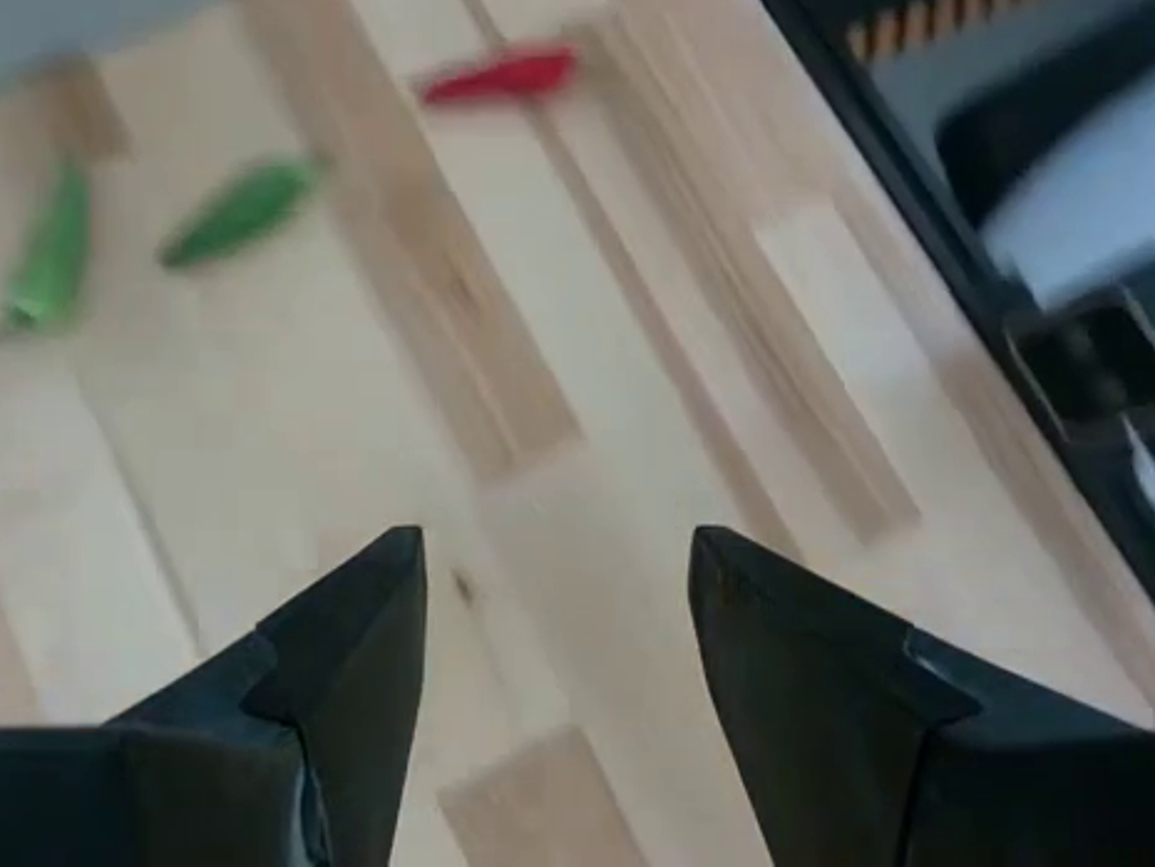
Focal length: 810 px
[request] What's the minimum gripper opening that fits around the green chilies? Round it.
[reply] about 2 centimetres
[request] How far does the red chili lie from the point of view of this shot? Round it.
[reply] about 27 centimetres
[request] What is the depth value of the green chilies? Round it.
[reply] about 24 centimetres
